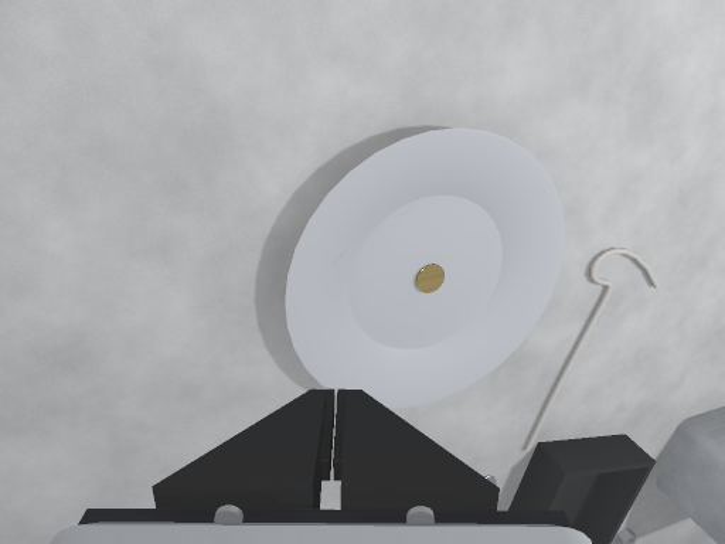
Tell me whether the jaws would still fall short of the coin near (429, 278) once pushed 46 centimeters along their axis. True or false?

False

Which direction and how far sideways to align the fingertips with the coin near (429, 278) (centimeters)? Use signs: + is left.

-5.1

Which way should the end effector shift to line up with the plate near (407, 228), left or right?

right

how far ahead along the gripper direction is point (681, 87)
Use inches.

9.9

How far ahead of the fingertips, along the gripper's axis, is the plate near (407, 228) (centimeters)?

18.4

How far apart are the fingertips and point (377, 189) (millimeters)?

169

